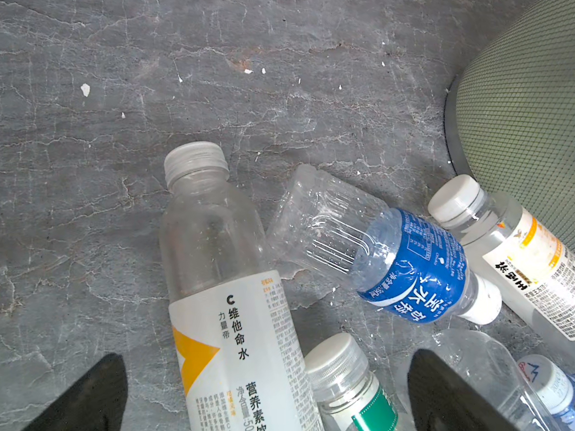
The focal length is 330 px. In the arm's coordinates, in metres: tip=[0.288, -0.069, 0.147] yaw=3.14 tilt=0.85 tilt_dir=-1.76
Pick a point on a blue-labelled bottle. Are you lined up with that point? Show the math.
Blue-labelled bottle: at (375, 248)
Spot straight below the gripper: (238, 355)
Gap right in the image: about 0.082 m
Gap up in the image: about 0.052 m
Image right, in the arm's axes = (cos(yaw), sin(yaw)) = (cos(3.14), sin(3.14)) = (-1.000, 0.002)
Image up, in the arm's axes = (-sin(yaw), cos(yaw)) = (-0.002, -1.000)
Move = gap right * image right + gap up * image up = 0.082 * (-1.000, 0.002) + 0.052 * (-0.002, -1.000) = (-0.082, -0.052) m
New position = tip + move = (0.288, -0.069) + (-0.082, -0.052) = (0.206, -0.121) m
Distance to move = sqrt((-0.082)^2 + (-0.052)^2) = 0.097 m
Lined up (within 0.02 m)? 0.097 >= 0.02, so no
